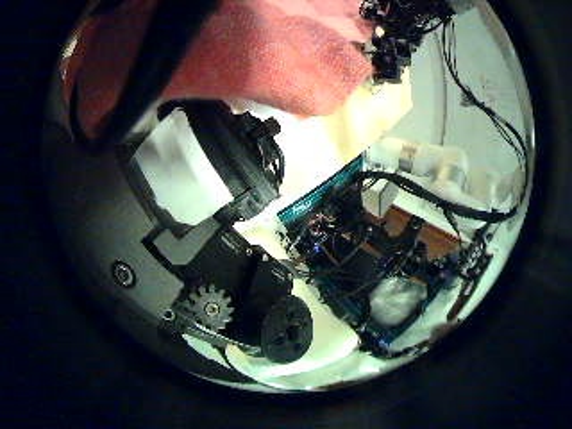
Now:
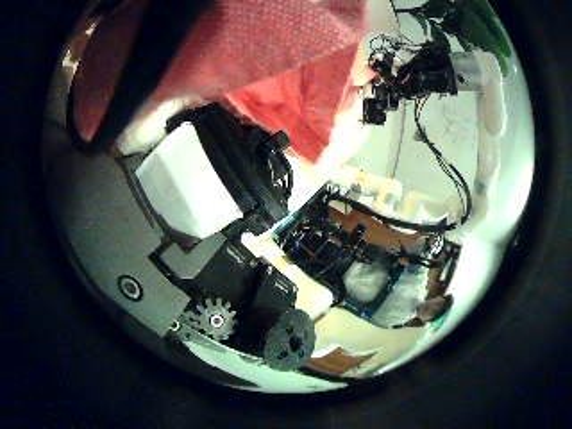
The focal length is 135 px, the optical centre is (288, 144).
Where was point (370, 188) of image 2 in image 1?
[427, 162]
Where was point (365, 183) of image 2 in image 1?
[419, 155]
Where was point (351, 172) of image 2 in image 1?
[396, 143]
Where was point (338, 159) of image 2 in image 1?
[378, 124]
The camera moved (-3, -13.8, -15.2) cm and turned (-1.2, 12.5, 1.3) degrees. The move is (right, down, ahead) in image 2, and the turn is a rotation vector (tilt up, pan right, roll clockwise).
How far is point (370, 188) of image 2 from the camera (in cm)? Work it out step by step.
In image 1: (427, 162)
Lens distortion: too large to triangulate
Depth by eye ≈ 46.8 cm
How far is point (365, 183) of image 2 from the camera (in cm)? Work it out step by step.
In image 1: (419, 155)
Lens distortion: too large to triangulate
Depth by eye ≈ 48.6 cm
